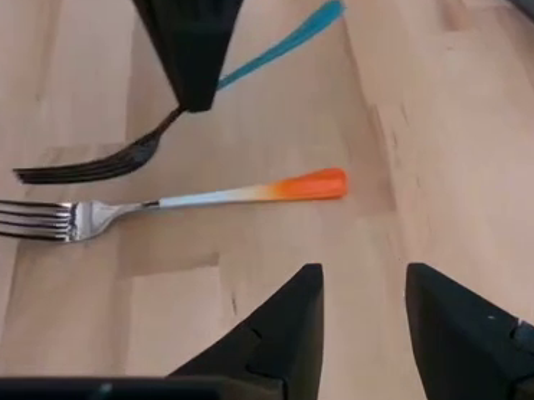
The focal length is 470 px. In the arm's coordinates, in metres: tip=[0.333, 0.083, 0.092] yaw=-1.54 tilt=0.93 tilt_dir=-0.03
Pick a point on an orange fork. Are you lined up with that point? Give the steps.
Orange fork: pixel (159, 203)
Where the gripper would land, going straight down: (333, 377)
Offset right in the image ≈ -0.086 m
Offset up in the image ≈ 0.079 m
Image right, in the arm's axes = (cos(yaw), sin(yaw)) = (cos(-1.54), sin(-1.54)) = (0.031, -1.000)
Image up, in the arm's axes = (-sin(yaw), cos(yaw)) = (1.000, 0.031)
Move = offset right · image right + offset up · image up = -0.086 · (0.031, -1.000) + 0.079 · (1.000, 0.031) = (0.076, 0.088) m
New position = tip + move = (0.333, 0.083) + (0.076, 0.088) = (0.409, 0.171) m
Distance to move = √(0.076² + 0.088²) = 0.116 m
Lined up (within 0.02 m)? 0.116 ≥ 0.02, so no
